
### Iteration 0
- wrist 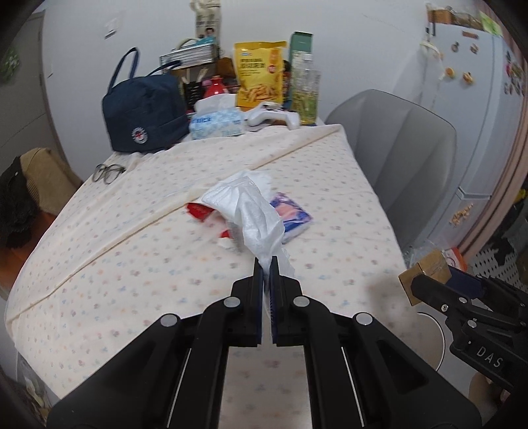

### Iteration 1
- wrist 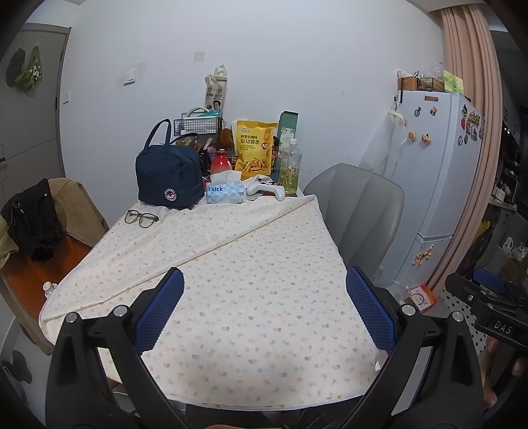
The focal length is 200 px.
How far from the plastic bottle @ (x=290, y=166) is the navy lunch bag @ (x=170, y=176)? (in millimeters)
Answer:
471 millimeters
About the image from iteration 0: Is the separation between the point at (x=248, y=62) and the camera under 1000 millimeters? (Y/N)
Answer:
Y
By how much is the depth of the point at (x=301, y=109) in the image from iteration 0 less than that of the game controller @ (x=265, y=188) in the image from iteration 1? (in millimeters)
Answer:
240 millimeters
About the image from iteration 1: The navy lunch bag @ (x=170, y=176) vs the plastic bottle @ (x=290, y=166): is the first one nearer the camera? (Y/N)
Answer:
Y
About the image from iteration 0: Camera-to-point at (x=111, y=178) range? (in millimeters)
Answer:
367 millimeters
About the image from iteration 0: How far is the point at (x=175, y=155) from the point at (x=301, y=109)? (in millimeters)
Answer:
397 millimeters
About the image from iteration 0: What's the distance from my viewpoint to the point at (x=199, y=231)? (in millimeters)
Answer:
270 millimeters
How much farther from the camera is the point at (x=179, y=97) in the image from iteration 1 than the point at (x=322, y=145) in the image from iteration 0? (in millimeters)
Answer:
526 millimeters
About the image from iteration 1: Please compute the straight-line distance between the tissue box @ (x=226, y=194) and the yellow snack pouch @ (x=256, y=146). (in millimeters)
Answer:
396 millimeters
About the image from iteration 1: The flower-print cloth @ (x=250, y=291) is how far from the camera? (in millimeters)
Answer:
387 millimeters
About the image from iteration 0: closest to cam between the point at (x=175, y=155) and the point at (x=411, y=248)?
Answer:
the point at (x=175, y=155)
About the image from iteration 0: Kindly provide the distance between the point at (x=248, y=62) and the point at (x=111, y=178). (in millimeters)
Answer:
639 millimeters
